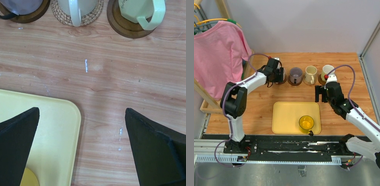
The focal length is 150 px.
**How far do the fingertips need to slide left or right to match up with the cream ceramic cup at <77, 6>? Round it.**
1 cm to the left, approximately.

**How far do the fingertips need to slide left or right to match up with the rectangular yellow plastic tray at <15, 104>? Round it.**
13 cm to the left, approximately.

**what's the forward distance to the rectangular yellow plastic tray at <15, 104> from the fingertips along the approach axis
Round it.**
Around 9 cm to go.

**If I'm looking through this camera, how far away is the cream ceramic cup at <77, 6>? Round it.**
Somewhere near 22 cm.

